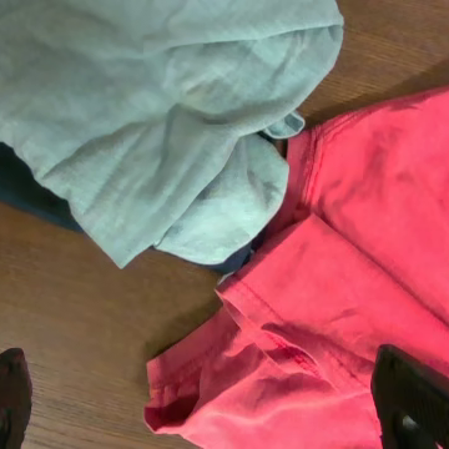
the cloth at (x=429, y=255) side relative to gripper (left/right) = right
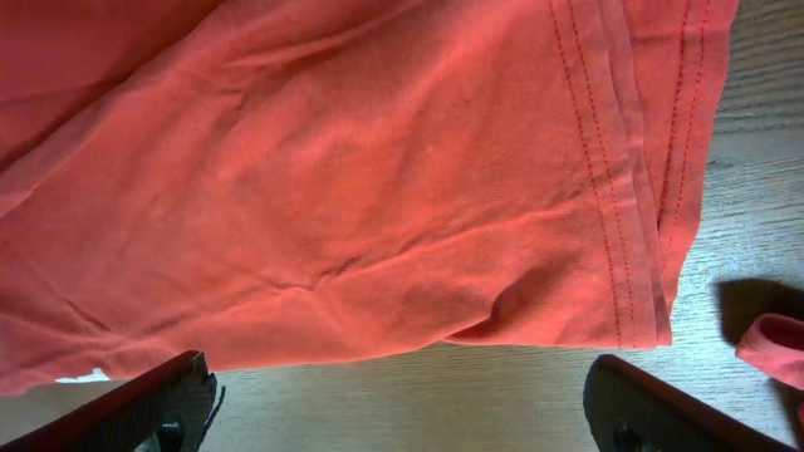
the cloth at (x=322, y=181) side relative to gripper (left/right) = left
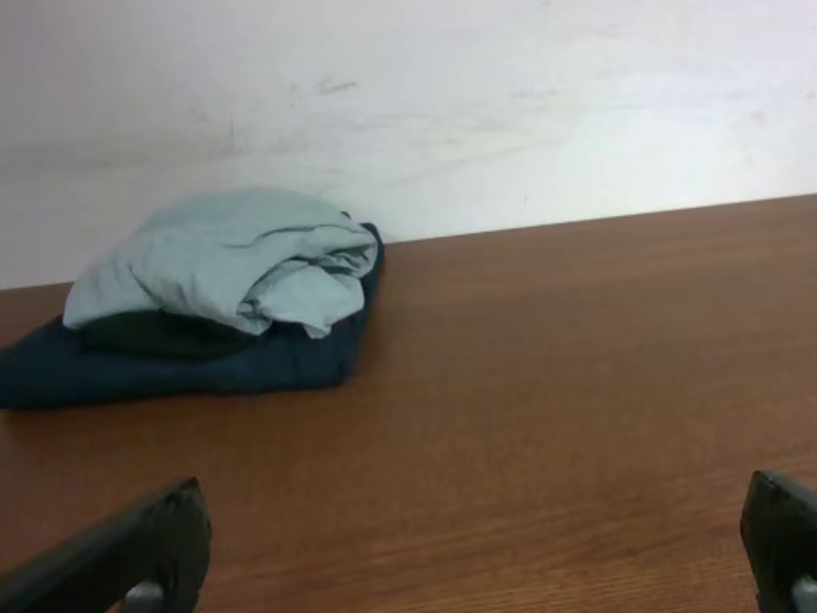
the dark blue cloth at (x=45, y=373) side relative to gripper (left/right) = left
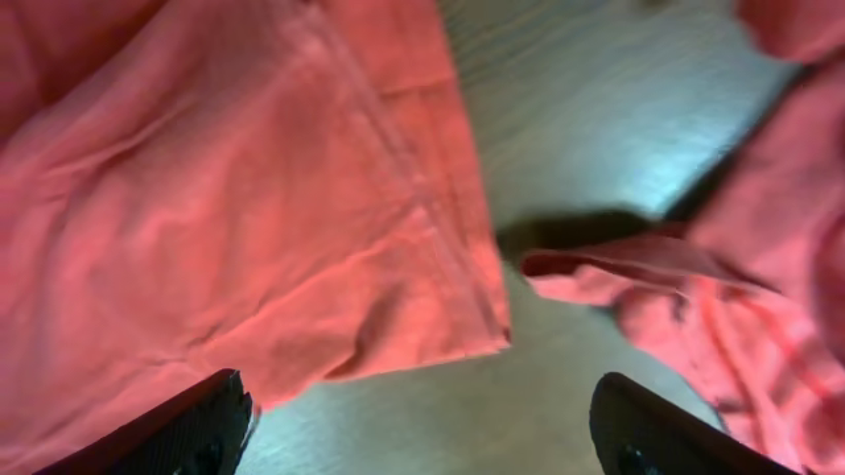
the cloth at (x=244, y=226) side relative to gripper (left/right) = left
